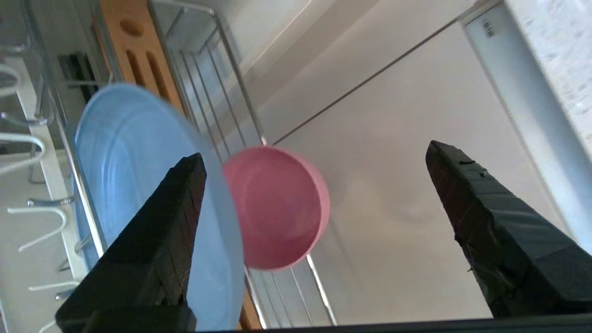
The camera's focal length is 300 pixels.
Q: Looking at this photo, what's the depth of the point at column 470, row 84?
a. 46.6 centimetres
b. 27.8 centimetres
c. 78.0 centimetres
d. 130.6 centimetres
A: b
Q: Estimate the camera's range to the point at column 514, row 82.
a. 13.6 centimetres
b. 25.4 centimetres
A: b
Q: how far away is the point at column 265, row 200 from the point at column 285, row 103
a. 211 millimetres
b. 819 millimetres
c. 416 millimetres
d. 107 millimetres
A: a
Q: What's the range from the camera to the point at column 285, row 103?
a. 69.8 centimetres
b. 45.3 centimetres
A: b
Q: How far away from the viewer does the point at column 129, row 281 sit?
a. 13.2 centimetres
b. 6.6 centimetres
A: b
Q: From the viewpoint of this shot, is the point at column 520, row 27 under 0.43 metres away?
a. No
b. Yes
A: b
